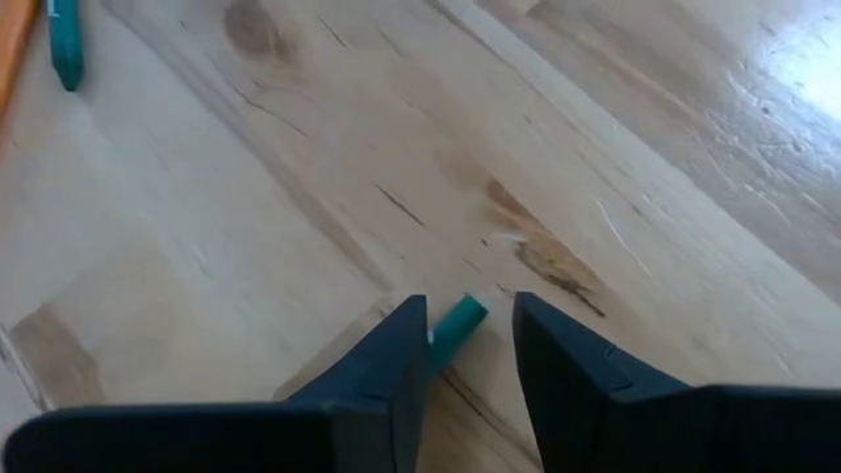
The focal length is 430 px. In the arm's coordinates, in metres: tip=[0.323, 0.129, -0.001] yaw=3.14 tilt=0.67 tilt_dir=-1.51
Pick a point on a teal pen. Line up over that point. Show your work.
Teal pen: at (456, 322)
Spot straight below the gripper: (469, 315)
Gap right in the picture ≈ -0.004 m
Gap up in the picture ≈ -0.002 m
Picture right, in the arm's axes = (cos(yaw), sin(yaw)) = (cos(3.14), sin(3.14)) = (-1.000, 0.002)
Picture up, in the arm's axes = (-sin(yaw), cos(yaw)) = (-0.002, -1.000)
Move = gap right · picture right + gap up · picture up = -0.004 · (-1.000, 0.002) + (-0.002) · (-0.002, -1.000) = (0.004, 0.002) m
Target = tip + move = (0.323, 0.129) + (0.004, 0.002) = (0.327, 0.131) m
Length of the move = √(0.004² + 0.002²) = 0.004 m
Lined up before the move (within 0.02 m)? 0.004 < 0.02, so yes
